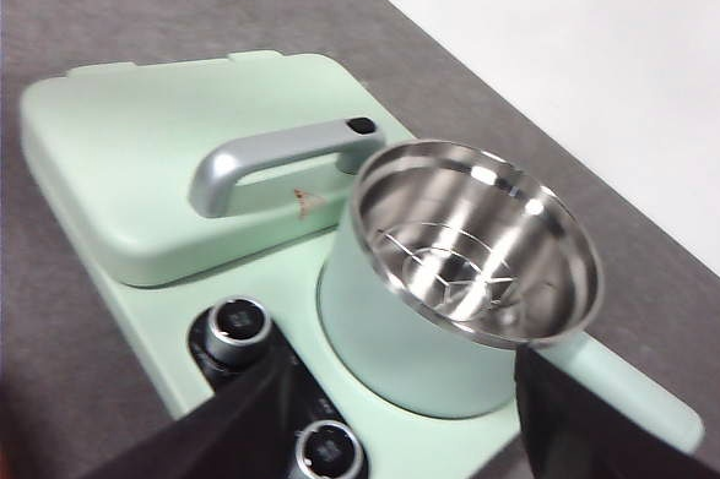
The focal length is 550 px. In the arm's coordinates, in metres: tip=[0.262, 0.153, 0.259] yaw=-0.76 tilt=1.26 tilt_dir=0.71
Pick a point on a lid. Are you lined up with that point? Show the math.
Lid: at (118, 136)
Where the gripper would land if it went straight down: below the image
Offset right in the image ≈ -0.146 m
Offset up in the image ≈ 0.226 m
Image right, in the arm's axes = (cos(yaw), sin(yaw)) = (cos(-0.76), sin(-0.76)) = (0.725, -0.689)
Image up, in the arm's axes = (-sin(yaw), cos(yaw)) = (0.689, 0.725)
Move = offset right × image right + offset up × image up = -0.146 × (0.725, -0.689) + 0.226 × (0.689, 0.725) = (0.050, 0.264) m
New position = tip + move = (0.262, 0.153) + (0.050, 0.264) = (0.312, 0.417) m
Distance to move = √(0.050² + 0.264²) = 0.269 m
Lined up (within 0.02 m)? 0.269 ≥ 0.02, so no
